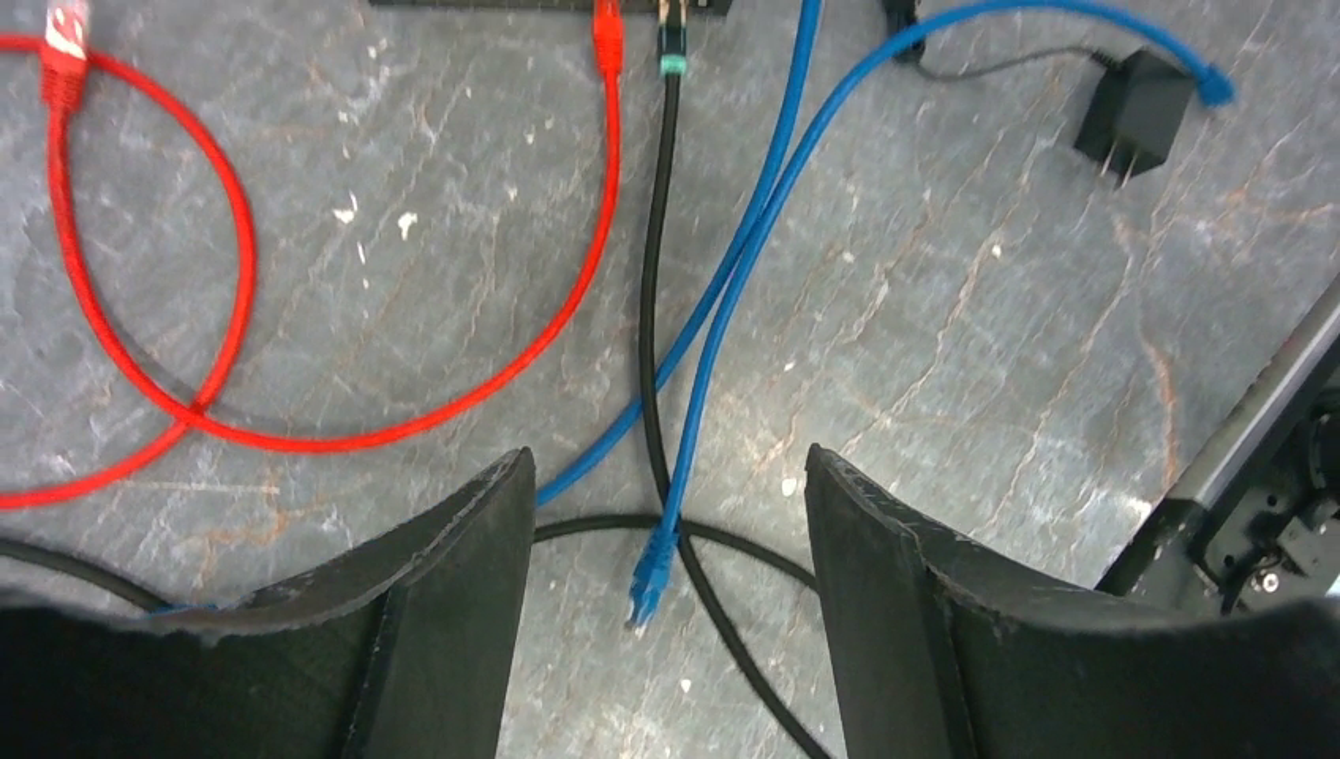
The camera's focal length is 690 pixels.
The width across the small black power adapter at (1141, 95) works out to four centimetres.
